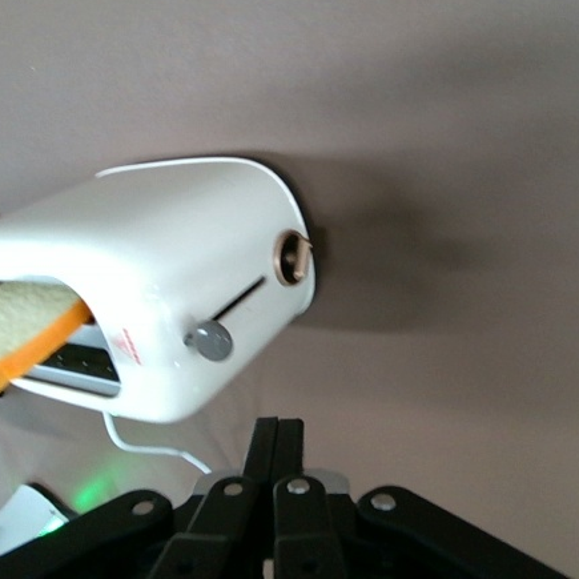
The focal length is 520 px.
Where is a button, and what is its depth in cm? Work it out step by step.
Position in the image: (209, 340)
Edge pixels: (197, 328), (226, 357)
Size in the image = sqrt((226 - 197)**2 + (357 - 328)**2) = 41 px
Real size ~ 2.2 cm
Depth = focal length * real size / size in the image = 520 * 2.2 / 41 = 27.9 cm
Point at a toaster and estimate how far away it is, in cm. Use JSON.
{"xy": [151, 260], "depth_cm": 27.2}
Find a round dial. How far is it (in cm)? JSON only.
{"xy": [292, 260], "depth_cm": 35.3}
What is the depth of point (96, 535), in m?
0.094
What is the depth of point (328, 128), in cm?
34.6
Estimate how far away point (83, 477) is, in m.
0.824
